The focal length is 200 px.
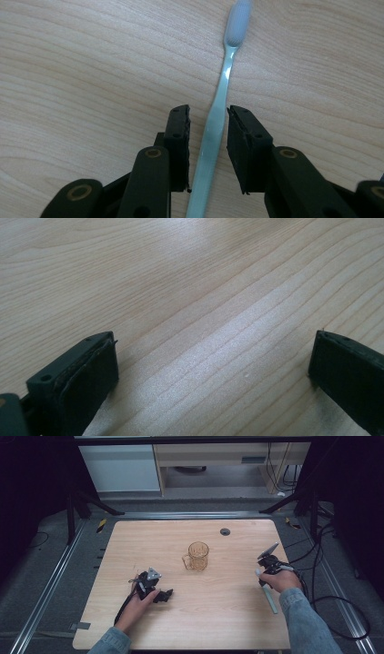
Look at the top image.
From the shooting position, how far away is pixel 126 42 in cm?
13.0

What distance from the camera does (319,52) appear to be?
0.429ft

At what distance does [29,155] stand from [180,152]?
0.425 ft

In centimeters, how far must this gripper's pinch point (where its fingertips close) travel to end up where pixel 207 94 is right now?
2.7

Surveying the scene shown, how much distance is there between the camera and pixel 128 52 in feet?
0.429

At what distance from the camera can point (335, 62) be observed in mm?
132

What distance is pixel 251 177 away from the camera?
0.076 metres

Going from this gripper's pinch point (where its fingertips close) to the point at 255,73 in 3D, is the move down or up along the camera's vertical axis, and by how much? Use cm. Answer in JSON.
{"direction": "up", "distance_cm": 3.1}

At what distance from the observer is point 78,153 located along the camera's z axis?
139 millimetres

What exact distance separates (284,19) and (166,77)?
0.285 ft

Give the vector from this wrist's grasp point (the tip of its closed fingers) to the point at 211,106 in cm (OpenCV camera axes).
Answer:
(0.5, -0.8, 2.3)

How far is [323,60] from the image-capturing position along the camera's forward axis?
0.132 m

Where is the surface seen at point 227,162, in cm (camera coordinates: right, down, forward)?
(2.6, 3.8, 14.0)

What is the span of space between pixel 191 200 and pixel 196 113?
0.205 feet

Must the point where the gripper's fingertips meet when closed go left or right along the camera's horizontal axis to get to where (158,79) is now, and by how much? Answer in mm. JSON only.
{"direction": "left", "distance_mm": 31}

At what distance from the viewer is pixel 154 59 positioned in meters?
0.131

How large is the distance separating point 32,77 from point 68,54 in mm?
30

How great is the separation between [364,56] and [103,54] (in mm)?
175

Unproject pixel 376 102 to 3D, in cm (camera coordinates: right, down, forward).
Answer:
(12.8, -0.4, 13.5)

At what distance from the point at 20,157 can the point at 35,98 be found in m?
0.044

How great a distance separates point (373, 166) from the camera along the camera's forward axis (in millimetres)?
141

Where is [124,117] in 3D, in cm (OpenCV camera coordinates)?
(-4.6, 0.6, 13.6)
